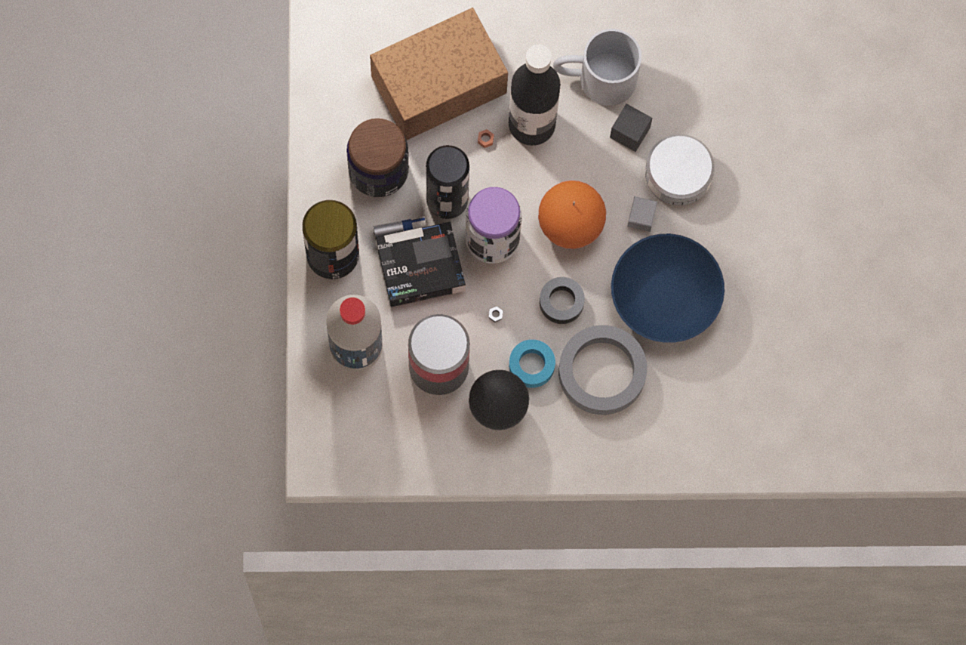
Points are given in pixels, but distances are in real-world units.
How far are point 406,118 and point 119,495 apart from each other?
924 mm

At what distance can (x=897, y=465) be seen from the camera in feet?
11.203

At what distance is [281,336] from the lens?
13.638 ft

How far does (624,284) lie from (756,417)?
9.10 inches

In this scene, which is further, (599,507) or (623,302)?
(599,507)

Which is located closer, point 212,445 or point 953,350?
point 953,350

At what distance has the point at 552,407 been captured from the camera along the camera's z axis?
134.94 inches

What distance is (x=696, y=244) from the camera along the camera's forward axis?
3.452m

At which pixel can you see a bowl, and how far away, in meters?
(667, 288), 3.467 meters

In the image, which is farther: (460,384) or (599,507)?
(599,507)

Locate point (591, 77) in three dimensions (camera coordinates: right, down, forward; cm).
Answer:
(13.5, -30.4, 347.2)

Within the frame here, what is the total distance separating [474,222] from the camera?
3.375m

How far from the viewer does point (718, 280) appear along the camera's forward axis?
3.446m

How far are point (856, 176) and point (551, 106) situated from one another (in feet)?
1.351

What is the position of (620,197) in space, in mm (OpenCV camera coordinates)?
(173, -157, 3503)

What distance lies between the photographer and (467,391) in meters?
3.431

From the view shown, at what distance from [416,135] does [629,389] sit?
425mm

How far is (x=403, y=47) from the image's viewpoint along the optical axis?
136.70 inches
